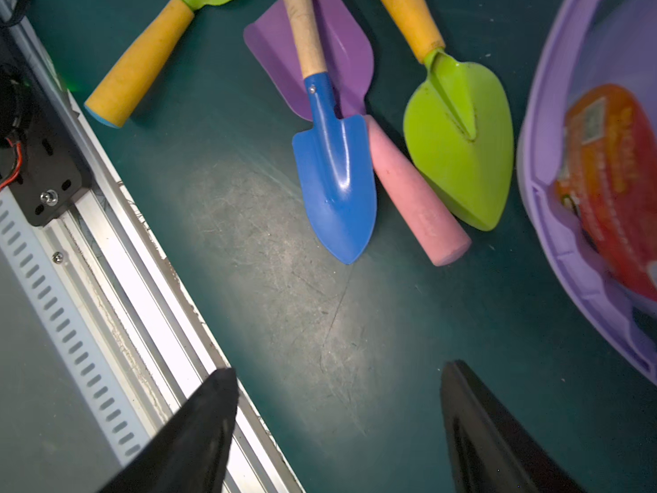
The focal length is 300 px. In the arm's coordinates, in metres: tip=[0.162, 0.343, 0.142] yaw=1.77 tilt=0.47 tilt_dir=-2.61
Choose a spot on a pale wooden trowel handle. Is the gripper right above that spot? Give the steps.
Pale wooden trowel handle: at (305, 36)
Where the gripper would land: (356, 286)
Error right in the image: about -0.034 m
Error up in the image: about 0.161 m
Image right, in the arm's axes = (cos(yaw), sin(yaw)) = (cos(1.77), sin(1.77)) = (-0.198, 0.980)
Image up, in the arm's axes = (-sin(yaw), cos(yaw)) = (-0.980, -0.198)
Move = error right * image right + error up * image up = -0.034 * (-0.198, 0.980) + 0.161 * (-0.980, -0.198) = (-0.151, -0.065) m
New position = tip + move = (0.162, 0.343) + (-0.151, -0.065) = (0.011, 0.278) m
Distance to move = sqrt((-0.151)^2 + (-0.065)^2) = 0.164 m
Lined up (within 0.02 m)? 0.164 >= 0.02, so no
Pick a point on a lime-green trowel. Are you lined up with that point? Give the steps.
Lime-green trowel: at (460, 140)
Where the gripper would land: (356, 286)
Error right in the image: about 0.066 m
Error up in the image: about 0.095 m
Image right, in the arm's axes = (cos(yaw), sin(yaw)) = (cos(1.77), sin(1.77)) = (-0.198, 0.980)
Image up, in the arm's axes = (-sin(yaw), cos(yaw)) = (-0.980, -0.198)
Move = error right * image right + error up * image up = 0.066 * (-0.198, 0.980) + 0.095 * (-0.980, -0.198) = (-0.106, 0.046) m
New position = tip + move = (0.162, 0.343) + (-0.106, 0.046) = (0.056, 0.389) m
Distance to move = sqrt((-0.106)^2 + 0.046^2) = 0.116 m
Lined up (within 0.02 m)? 0.116 >= 0.02, so no
